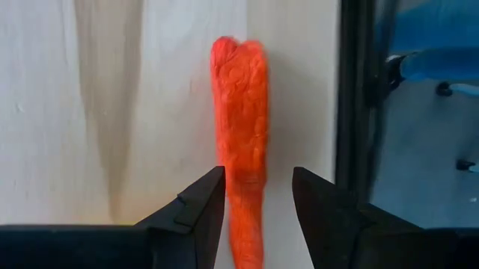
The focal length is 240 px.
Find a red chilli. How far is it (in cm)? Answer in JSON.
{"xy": [241, 142], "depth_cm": 11.5}
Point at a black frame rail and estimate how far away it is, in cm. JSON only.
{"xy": [352, 112], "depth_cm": 13.5}
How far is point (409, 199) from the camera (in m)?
0.90
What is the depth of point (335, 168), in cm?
13.9
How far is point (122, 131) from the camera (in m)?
0.12
